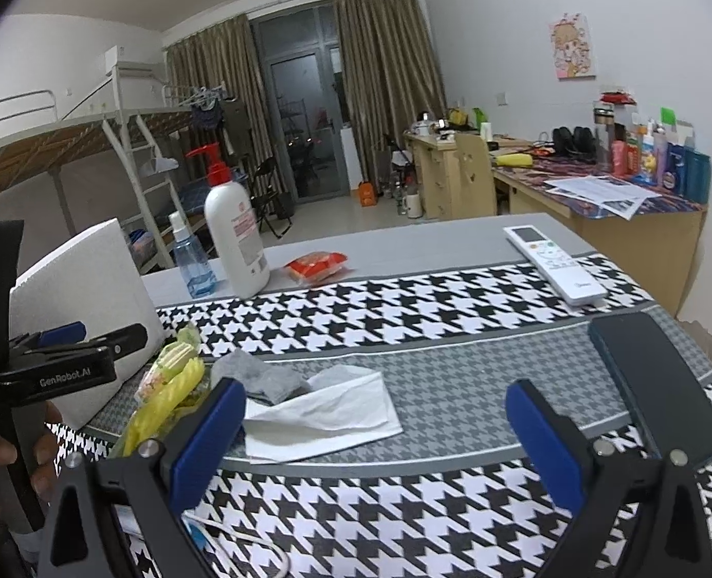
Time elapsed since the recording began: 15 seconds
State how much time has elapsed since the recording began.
15 seconds
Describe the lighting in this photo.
Fairly even indoor lighting
Tell me if the grey sock at 261,377 is farther away than the white remote at 554,264. Format: JSON
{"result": false}
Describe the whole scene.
A table with a black-and-white houndstooth cover holds bottles, a remote, crumpled cloth and paper, and other small items, with gripper jaws in the foreground. Behind it is a room with a bunk bed on the left, a cluttered desk on the right, and long curtains beside a glass door.
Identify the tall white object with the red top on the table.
It is a white pump bottle with a red pump head.
